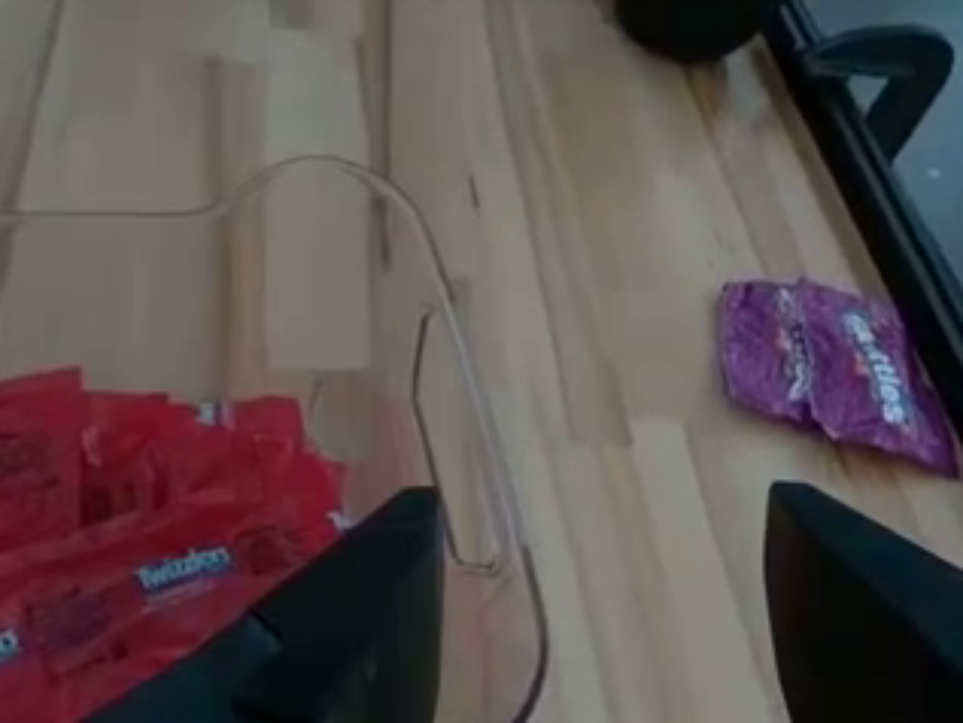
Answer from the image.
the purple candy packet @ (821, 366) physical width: 0.10 m.
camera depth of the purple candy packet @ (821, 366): 0.42 m.
